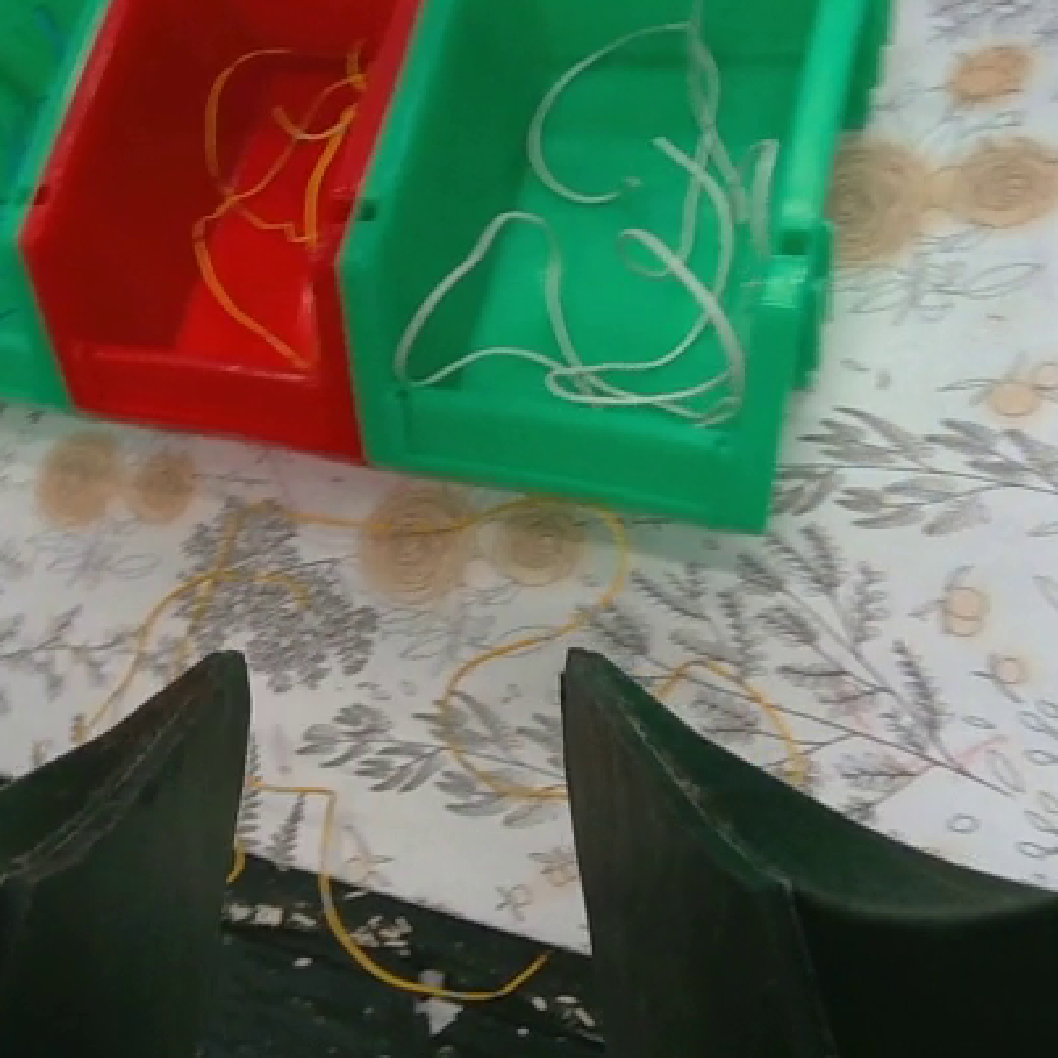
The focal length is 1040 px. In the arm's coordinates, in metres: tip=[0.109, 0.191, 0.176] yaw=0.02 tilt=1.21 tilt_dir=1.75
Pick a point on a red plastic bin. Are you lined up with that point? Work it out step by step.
Red plastic bin: at (259, 22)
Spot straight below the gripper: (633, 773)
Error right in the image ≈ -0.111 m
Error up in the image ≈ 0.270 m
Image right, in the arm's axes = (cos(yaw), sin(yaw)) = (cos(0.02), sin(0.02)) = (1.000, 0.020)
Image up, in the arm's axes = (-sin(yaw), cos(yaw)) = (-0.020, 1.000)
Move = error right * image right + error up * image up = -0.111 * (1.000, 0.020) + 0.270 * (-0.020, 1.000) = (-0.116, 0.268) m
Target = tip + move = (0.109, 0.191) + (-0.116, 0.268) = (-0.007, 0.459) m
Distance to move = sqrt((-0.116)^2 + 0.268^2) = 0.292 m
Lined up (within 0.02 m)? 0.292 >= 0.02, so no
